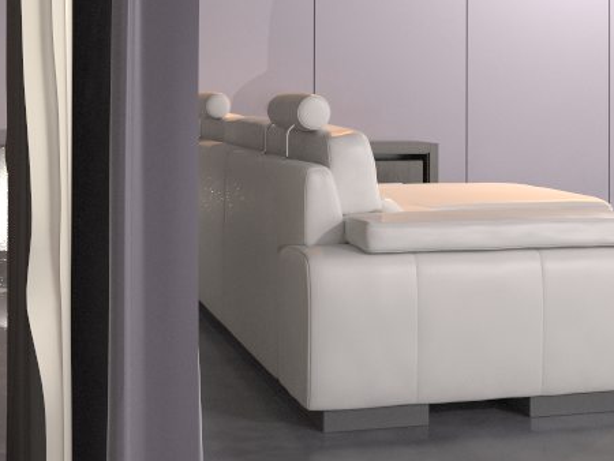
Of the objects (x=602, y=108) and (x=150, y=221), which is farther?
(x=602, y=108)

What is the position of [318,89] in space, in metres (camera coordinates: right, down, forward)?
(0.07, -0.86, 7.35)

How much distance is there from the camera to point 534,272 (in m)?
3.21

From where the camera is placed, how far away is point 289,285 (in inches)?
126

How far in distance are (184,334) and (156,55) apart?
0.33m

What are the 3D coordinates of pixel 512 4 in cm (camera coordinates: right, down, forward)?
(131, -144, 761)

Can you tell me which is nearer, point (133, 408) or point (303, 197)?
point (133, 408)

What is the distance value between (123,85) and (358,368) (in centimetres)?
185

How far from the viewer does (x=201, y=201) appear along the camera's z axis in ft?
14.9

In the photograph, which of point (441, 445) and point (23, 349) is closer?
point (23, 349)

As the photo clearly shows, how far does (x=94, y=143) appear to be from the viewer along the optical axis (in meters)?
1.76

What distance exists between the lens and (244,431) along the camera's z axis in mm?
3151

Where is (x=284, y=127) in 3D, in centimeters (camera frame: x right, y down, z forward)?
(-7, -31, 368)

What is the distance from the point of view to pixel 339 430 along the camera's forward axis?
3147 mm

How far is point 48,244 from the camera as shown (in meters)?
0.93

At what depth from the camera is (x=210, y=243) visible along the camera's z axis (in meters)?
4.35

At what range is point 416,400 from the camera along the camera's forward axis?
10.4 ft

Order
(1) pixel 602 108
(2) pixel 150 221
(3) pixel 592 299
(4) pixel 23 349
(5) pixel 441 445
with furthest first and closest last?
1. (1) pixel 602 108
2. (3) pixel 592 299
3. (5) pixel 441 445
4. (2) pixel 150 221
5. (4) pixel 23 349

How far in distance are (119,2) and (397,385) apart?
1.95 meters

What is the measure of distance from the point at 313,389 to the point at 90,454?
1322 mm

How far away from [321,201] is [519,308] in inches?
23.2

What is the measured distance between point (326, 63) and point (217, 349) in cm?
356

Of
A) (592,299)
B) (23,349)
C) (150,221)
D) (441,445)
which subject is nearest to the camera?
(23,349)
